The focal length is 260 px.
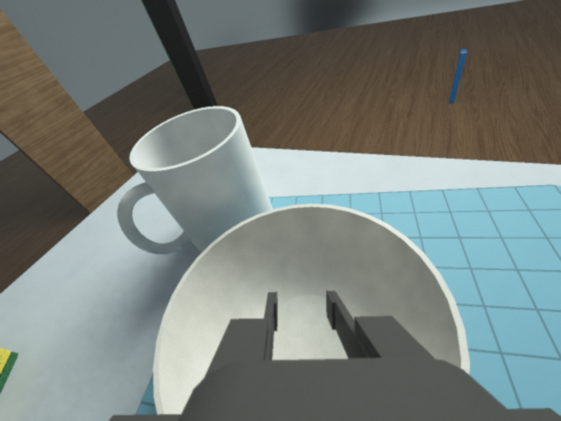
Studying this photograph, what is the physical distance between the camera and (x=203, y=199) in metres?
0.192

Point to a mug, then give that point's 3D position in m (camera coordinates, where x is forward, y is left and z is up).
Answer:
[198,182], at (0.181, 0.058, 0.019)

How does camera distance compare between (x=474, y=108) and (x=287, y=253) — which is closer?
(x=287, y=253)

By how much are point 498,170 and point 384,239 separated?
17.2 cm

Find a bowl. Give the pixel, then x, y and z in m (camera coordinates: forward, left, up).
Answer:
[301, 278], at (0.205, -0.017, -0.054)

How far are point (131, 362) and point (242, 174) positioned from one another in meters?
0.168

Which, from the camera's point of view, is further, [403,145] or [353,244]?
[403,145]

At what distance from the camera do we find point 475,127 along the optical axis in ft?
5.314

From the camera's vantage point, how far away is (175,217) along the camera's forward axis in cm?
21.7

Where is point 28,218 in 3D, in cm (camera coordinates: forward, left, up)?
(207.7, 203.0, -6.7)

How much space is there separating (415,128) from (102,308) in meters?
1.969

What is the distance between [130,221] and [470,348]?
243mm

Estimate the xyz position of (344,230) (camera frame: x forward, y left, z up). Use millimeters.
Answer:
(188, -47, -14)

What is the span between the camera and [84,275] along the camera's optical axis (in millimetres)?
275

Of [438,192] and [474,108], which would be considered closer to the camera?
[438,192]

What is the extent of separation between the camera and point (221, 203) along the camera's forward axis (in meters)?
0.199

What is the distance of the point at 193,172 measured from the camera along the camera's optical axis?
0.175 meters

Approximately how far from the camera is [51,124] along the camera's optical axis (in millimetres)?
1555

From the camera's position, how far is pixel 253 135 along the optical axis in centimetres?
219.2
